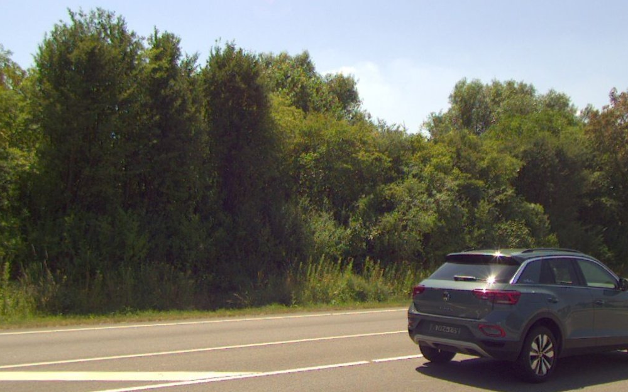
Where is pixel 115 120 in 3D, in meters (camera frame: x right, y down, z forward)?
(-5.45, -1.99, 17.13)

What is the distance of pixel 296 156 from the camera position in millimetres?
24896

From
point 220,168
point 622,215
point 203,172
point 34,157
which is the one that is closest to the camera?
point 34,157

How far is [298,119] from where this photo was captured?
2696cm

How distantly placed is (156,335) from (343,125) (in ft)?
51.7

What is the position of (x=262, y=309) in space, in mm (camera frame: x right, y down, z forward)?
(-1260, 2671, 14938)

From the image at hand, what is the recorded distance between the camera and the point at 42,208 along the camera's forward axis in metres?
16.6

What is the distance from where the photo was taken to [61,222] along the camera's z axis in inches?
662

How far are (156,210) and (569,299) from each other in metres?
13.5

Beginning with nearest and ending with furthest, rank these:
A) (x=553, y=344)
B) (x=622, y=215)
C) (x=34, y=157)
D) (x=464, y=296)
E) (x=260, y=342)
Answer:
(x=464, y=296)
(x=553, y=344)
(x=260, y=342)
(x=34, y=157)
(x=622, y=215)

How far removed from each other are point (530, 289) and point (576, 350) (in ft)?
4.11

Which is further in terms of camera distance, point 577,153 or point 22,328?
point 577,153

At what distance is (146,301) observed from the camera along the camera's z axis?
1554 cm

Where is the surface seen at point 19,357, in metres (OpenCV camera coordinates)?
(-3.92, 2.06, 8.03)

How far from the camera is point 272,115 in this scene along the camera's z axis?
2083 centimetres

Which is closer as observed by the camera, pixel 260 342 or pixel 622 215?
pixel 260 342

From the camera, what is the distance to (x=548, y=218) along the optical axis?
31819 millimetres

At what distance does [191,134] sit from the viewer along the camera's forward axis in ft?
62.6

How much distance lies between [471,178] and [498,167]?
4208 mm

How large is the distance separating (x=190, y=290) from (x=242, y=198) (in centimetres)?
386

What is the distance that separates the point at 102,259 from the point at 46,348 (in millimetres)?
8060

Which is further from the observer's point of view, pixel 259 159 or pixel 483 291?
pixel 259 159

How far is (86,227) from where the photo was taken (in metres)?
16.8
